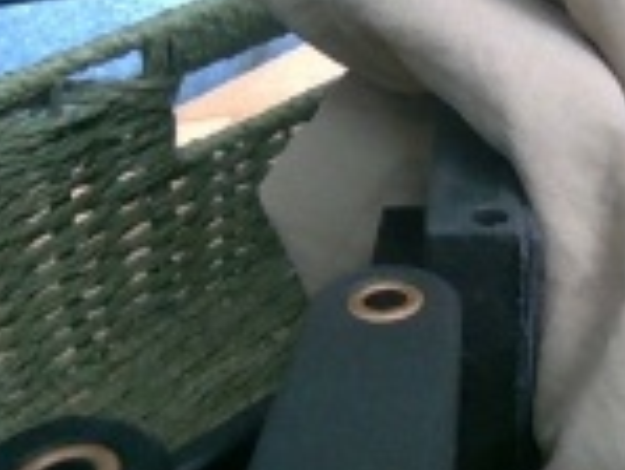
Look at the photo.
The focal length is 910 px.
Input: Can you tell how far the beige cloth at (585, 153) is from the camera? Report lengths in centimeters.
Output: 7.9
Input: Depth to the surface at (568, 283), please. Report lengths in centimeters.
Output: 7.9
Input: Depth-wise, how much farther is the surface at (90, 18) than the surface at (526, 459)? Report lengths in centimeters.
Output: 134.8
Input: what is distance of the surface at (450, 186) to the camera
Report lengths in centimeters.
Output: 8.3
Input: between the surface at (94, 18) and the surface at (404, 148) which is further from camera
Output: surface at (94, 18)
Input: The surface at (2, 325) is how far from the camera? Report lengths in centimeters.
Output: 26.3
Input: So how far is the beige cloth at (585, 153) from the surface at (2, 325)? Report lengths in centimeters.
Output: 21.3
